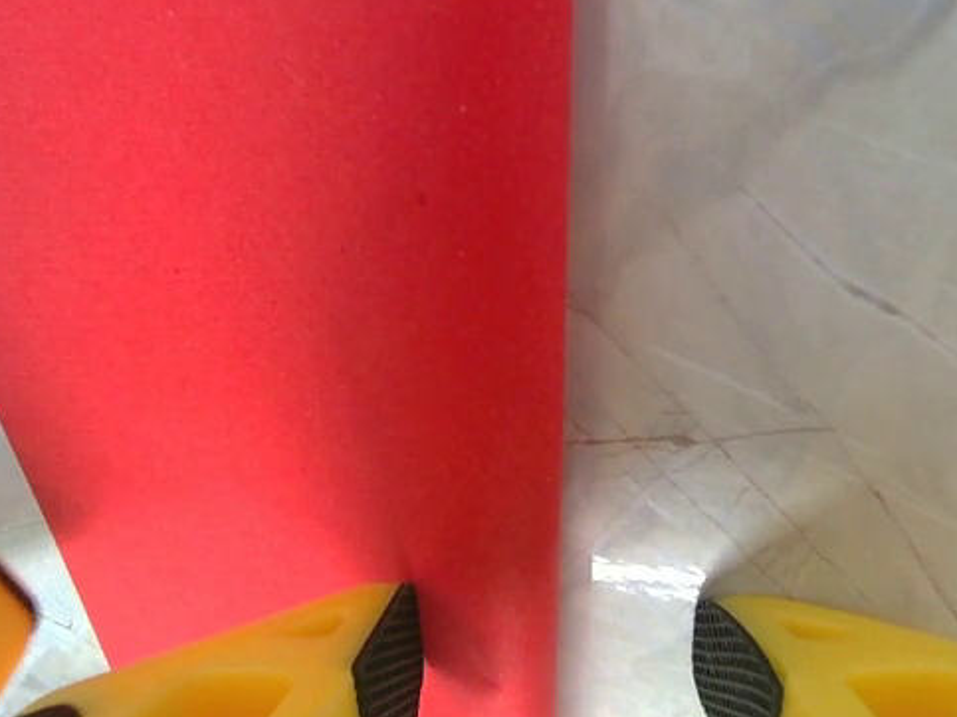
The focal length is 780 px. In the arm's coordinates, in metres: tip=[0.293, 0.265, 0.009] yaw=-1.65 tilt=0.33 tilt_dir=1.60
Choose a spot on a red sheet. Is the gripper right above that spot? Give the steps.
Red sheet: at (248, 88)
Where the gripper would land: (568, 615)
Gap right in the image ≈ -0.032 m
Gap up in the image ≈ 0.061 m
Image right, in the arm's axes = (cos(yaw), sin(yaw)) = (cos(-1.65), sin(-1.65)) = (-0.079, -0.997)
Image up, in the arm's axes = (-sin(yaw), cos(yaw)) = (0.997, -0.079)
Move = gap right * image right + gap up * image up = -0.032 * (-0.079, -0.997) + 0.061 * (0.997, -0.079) = (0.063, 0.027) m
New position = tip + move = (0.293, 0.265) + (0.063, 0.027) = (0.356, 0.292) m
Distance to move = sqrt(0.063^2 + 0.027^2) = 0.069 m
Lined up (within 0.02 m)? 0.069 >= 0.02, so no
